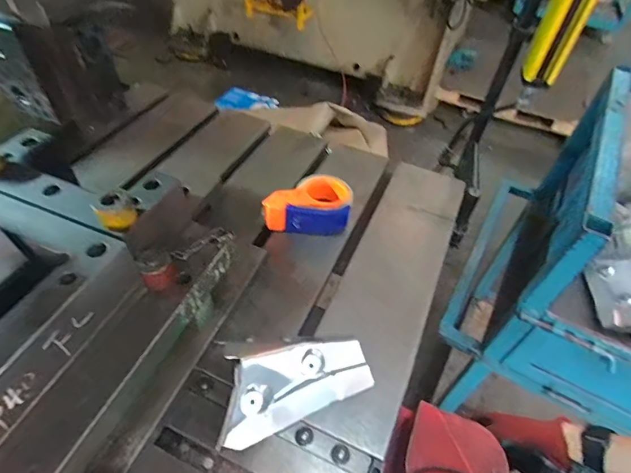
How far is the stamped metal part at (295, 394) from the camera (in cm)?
52.4
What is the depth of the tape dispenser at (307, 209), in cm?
73.3
